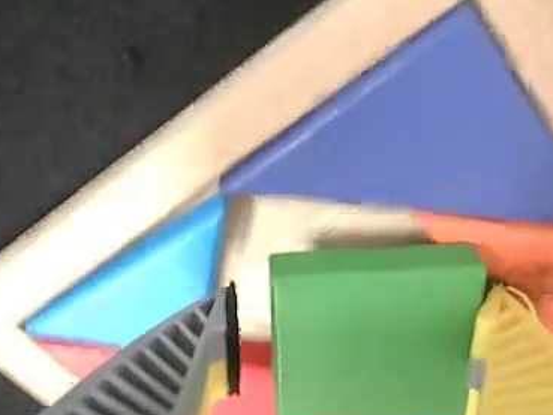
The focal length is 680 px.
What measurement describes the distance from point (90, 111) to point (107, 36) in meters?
0.014

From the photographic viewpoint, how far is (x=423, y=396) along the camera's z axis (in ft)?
0.426

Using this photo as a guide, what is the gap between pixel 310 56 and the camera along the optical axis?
105 mm

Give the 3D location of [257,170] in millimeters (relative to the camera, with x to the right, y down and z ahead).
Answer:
(-3, -6, 114)

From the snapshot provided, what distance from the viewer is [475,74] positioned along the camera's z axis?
0.106m

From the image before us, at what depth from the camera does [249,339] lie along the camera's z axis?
136mm

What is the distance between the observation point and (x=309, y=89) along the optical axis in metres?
0.108

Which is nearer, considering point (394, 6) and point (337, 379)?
point (394, 6)

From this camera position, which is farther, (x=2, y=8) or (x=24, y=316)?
(x=24, y=316)

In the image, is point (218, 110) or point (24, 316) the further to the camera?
point (24, 316)

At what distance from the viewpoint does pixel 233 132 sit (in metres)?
0.112

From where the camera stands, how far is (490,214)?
0.120 m

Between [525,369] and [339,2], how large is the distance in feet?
0.207

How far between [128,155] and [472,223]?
0.062m

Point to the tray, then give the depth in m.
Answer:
(260, 111), 0.110 m

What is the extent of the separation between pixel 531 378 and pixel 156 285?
0.065 m

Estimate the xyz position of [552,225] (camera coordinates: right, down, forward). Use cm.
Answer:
(4.9, 0.3, 12.1)

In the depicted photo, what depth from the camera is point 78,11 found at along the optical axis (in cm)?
10.9
